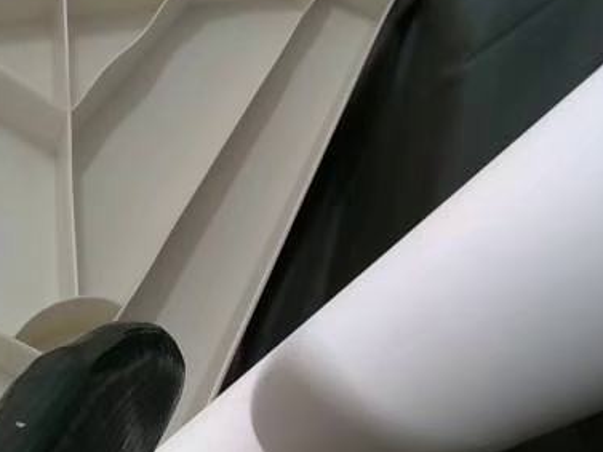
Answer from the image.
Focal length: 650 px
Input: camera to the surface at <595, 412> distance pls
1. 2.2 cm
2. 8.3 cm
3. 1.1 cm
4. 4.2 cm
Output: 2
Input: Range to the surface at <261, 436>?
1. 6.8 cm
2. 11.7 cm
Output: 2
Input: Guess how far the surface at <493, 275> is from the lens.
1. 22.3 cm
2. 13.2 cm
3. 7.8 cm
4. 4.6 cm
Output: 3
